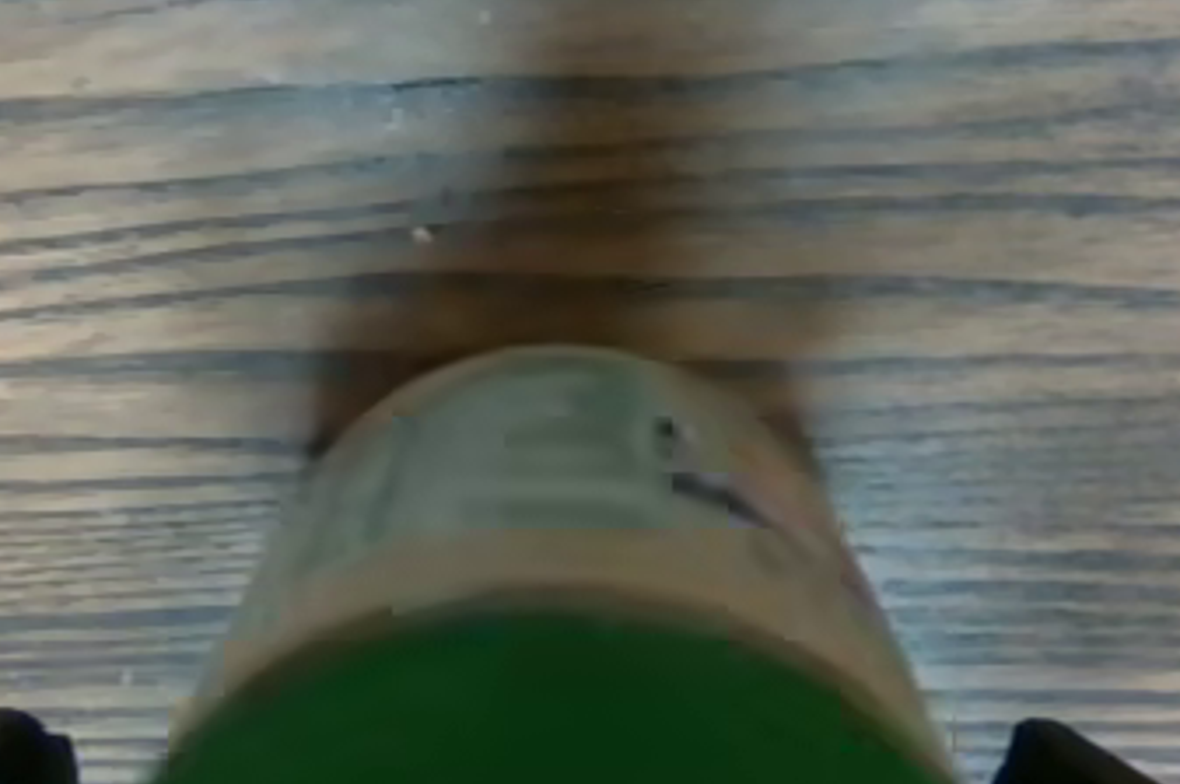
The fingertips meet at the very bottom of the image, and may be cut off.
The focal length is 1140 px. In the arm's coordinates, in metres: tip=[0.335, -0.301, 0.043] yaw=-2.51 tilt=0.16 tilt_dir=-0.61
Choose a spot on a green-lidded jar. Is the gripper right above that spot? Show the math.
Green-lidded jar: at (554, 775)
Where the gripper would land: (519, 536)
Error right in the picture: about 0.005 m
Error up in the picture: about 0.019 m (as if seen from straight overhead; perspective puts the point's pixel below the landing spot)
Picture right, in the arm's axes = (cos(yaw), sin(yaw)) = (cos(-2.51), sin(-2.51)) = (-0.807, -0.590)
Picture up, in the arm's axes = (-sin(yaw), cos(yaw)) = (0.590, -0.807)
Move = error right * picture right + error up * picture up = 0.005 * (-0.807, -0.590) + 0.019 * (0.590, -0.807) = (0.007, -0.018) m
New position = tip + move = (0.335, -0.301) + (0.007, -0.018) = (0.342, -0.319) m
Distance to move = sqrt(0.007^2 + (-0.018)^2) = 0.019 m
Lined up (within 0.02 m)? 0.019 < 0.02, so yes
